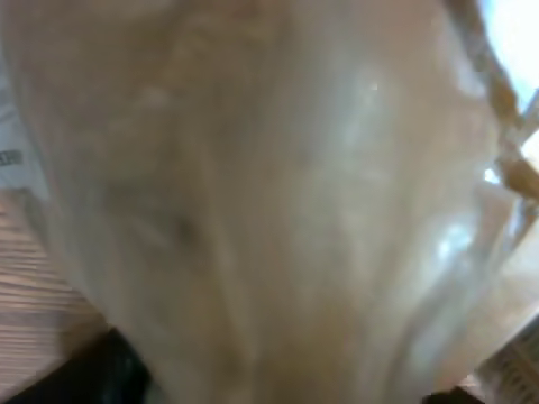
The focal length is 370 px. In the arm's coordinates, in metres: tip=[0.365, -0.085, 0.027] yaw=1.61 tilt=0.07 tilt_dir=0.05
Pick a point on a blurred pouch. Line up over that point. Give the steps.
Blurred pouch: at (252, 202)
Where the gripper would land: (250, 270)
Error right in the image ≈ 0.000 m
Error up in the image ≈ 0.019 m
Image right, in the arm's axes = (cos(yaw), sin(yaw)) = (cos(1.61), sin(1.61)) = (-0.039, 0.999)
Image up, in the arm's axes = (-sin(yaw), cos(yaw)) = (-0.999, -0.039)
Move = error right × image right + error up × image up = 0.000 × (-0.039, 0.999) + 0.019 × (-0.999, -0.039) = (-0.019, -0.001) m
New position = tip + move = (0.365, -0.085) + (-0.019, -0.001) = (0.346, -0.086) m
Length of the move = √((-0.019)² + (-0.001)²) = 0.019 m
Lined up before moving (within 0.02 m)? 0.019 < 0.02, so yes
